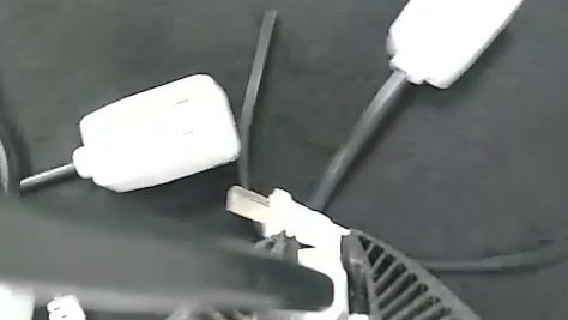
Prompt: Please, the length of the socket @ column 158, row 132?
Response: 2.3 in

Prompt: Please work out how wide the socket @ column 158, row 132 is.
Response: 1.3 in

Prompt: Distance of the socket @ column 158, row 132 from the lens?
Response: 7.6 in

